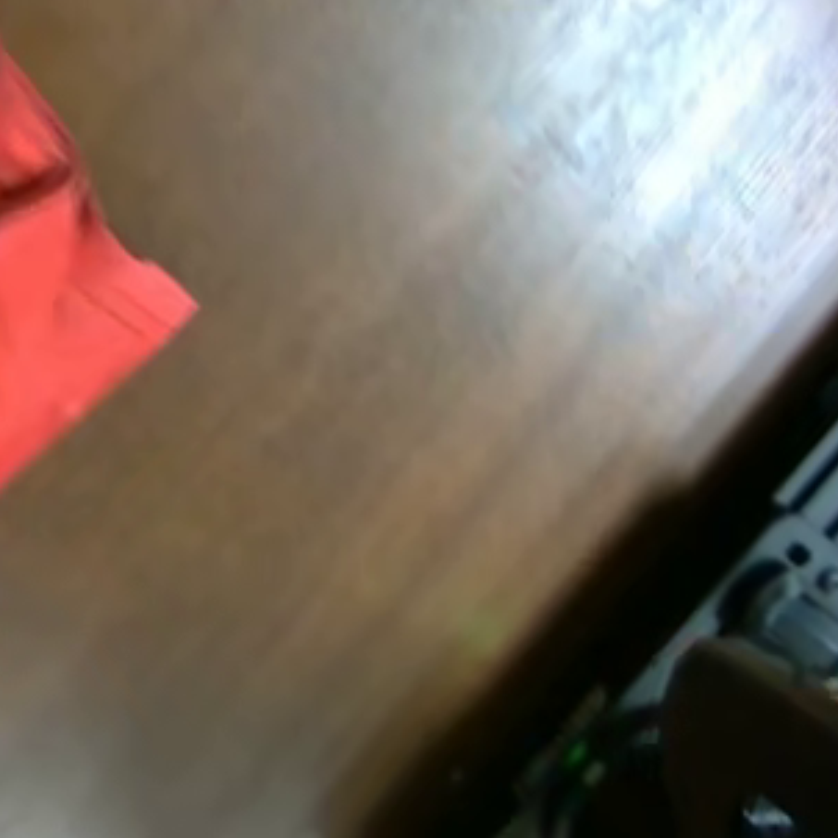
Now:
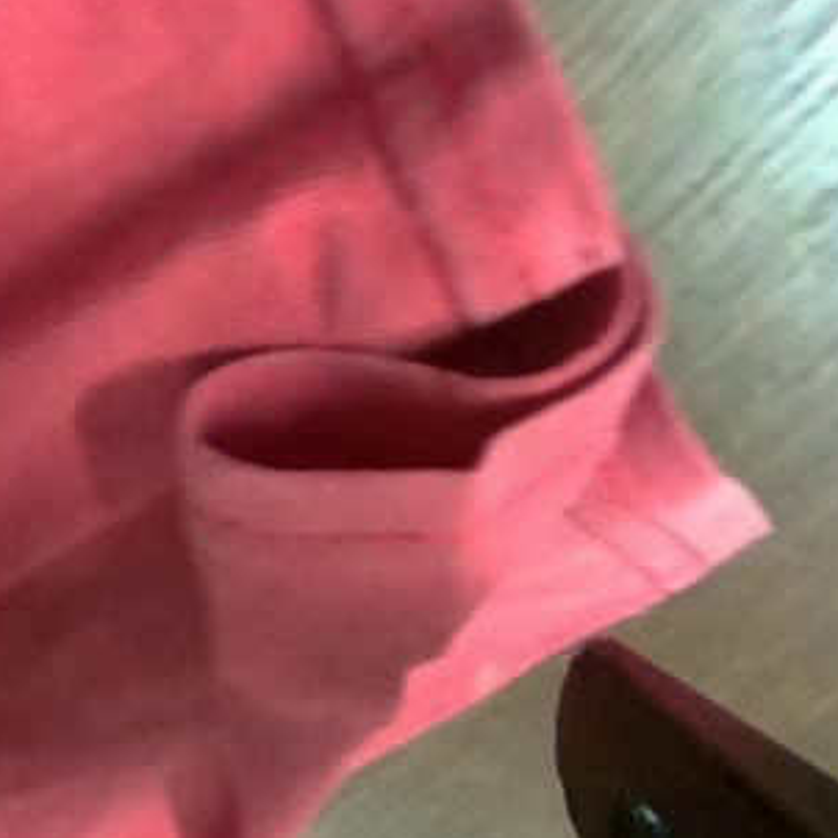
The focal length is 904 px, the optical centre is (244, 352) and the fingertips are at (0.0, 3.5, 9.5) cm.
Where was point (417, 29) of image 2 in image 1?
out of view
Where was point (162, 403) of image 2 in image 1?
out of view
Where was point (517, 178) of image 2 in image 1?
[5, 122]
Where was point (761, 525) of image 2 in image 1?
[191, 304]
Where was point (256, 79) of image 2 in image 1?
out of view
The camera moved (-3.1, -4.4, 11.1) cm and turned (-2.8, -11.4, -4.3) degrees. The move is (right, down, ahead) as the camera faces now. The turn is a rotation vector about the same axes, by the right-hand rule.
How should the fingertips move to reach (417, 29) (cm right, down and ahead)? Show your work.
Match in image 1: out of view, so can't triangulate
Depth by eye ~ 7.6 cm
Right of the camera = (x - centre x) * depth / focal length = (417 - 244) * 7.6 / 904 = 1.5 cm
Down from the camera = (y - centre y) * depth / focal length = (29 - 352) * 7.6 / 904 = -2.7 cm
From the fingertips = (right, down, depth) - fingertips = (1.5, -2.7, 7.6) - (0.0, 3.5, 9.5) = (1.5, -6.2, -1.9) cm
Is that point where the fingertips would close? no
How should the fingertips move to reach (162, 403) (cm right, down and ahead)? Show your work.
Match in image 1: out of view, so can't triangulate
Depth by eye ~ 8.9 cm
Right of the camera = (x - centre x) * depth / focal length = (162 - 244) * 8.9 / 904 = -0.8 cm
Down from the camera = (y - centre y) * depth / focal length = (403 - 352) * 8.9 / 904 = 0.5 cm
From the fingertips = (right, down, depth) - fingertips = (-0.8, 0.5, 8.9) - (0.0, 3.5, 9.5) = (-0.8, -3.0, -0.6) cm
Is that point where the fingertips would close? no
